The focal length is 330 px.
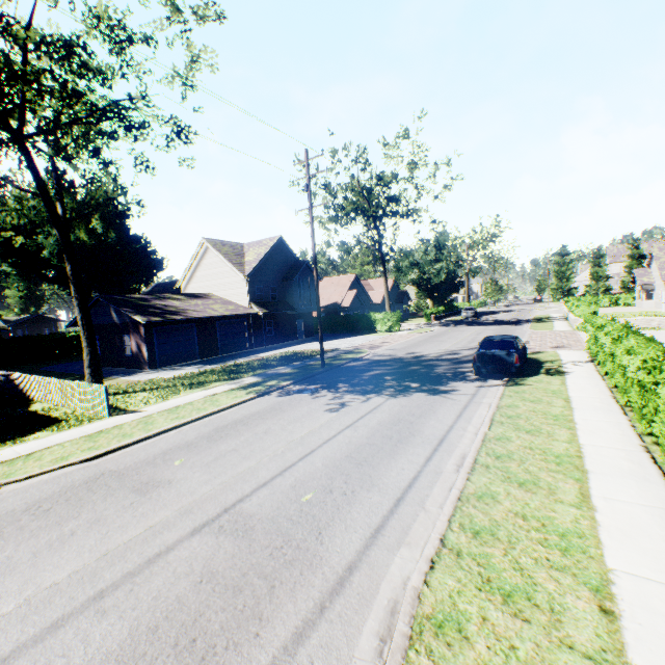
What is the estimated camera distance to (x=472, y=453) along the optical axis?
24.3 ft

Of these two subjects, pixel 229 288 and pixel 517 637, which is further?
pixel 229 288

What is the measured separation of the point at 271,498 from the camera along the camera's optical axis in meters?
6.45

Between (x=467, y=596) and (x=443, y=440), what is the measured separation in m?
4.76

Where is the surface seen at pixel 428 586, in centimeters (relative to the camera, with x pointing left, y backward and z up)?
(-118, -409, -312)

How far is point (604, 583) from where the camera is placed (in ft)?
13.0

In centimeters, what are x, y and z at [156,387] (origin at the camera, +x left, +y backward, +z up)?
(925, -1747, -287)

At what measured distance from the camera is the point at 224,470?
304 inches

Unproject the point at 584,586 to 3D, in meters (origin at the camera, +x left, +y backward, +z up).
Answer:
(-2.98, -3.93, -3.00)

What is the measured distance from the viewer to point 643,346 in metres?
9.67

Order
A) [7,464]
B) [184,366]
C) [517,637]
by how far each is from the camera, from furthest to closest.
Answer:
[184,366]
[7,464]
[517,637]

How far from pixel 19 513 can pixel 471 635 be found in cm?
821

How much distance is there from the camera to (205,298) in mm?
31484

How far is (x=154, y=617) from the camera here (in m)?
4.04

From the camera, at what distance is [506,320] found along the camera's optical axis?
41844 millimetres

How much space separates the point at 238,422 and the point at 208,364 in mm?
14597

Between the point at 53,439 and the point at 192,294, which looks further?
the point at 192,294

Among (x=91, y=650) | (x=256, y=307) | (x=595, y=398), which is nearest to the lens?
(x=91, y=650)

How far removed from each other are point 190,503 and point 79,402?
10597 mm

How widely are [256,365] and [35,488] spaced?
573 inches

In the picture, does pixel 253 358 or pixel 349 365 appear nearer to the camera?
pixel 349 365

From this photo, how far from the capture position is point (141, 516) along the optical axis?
614cm

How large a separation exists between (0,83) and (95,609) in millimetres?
15907
